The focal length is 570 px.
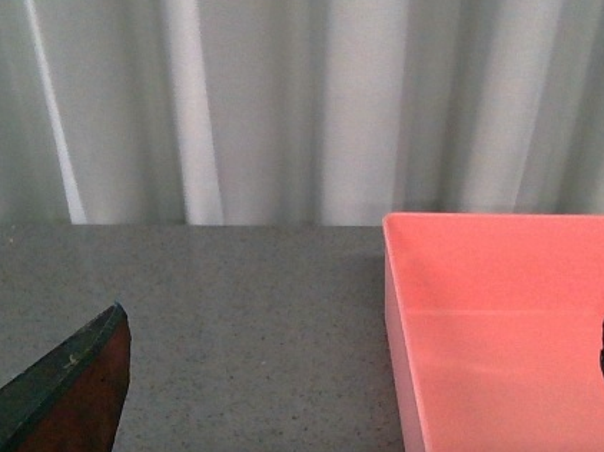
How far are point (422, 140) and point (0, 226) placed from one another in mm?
498

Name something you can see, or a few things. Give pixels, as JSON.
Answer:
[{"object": "bin", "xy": [538, 348]}]

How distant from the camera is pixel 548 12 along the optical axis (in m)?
0.53

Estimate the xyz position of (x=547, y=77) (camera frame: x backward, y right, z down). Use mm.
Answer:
(-571, 252, -152)

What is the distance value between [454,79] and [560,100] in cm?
11.5

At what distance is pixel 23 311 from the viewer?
1.759 ft

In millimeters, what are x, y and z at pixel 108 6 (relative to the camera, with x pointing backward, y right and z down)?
(-550, -190, -216)

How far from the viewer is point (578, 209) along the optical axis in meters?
0.68

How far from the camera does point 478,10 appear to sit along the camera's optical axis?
1.834 feet

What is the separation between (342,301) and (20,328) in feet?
0.96

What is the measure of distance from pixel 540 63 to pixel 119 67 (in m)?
0.43

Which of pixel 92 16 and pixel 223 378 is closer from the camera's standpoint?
pixel 223 378

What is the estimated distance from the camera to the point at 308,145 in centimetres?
64.9

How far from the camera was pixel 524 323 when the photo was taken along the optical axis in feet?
1.69

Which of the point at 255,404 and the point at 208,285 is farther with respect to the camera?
the point at 208,285

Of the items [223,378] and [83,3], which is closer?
[223,378]

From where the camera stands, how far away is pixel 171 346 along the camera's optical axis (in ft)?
1.63

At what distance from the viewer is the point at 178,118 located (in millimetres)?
605
